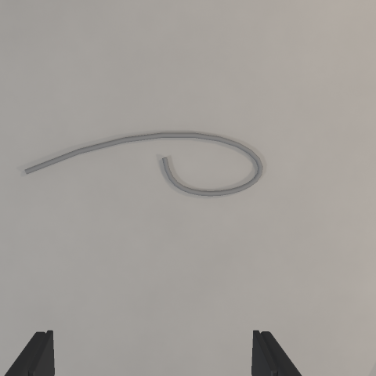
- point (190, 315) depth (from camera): 41.7 cm
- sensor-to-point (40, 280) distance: 39.6 cm
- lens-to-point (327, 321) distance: 43.3 cm
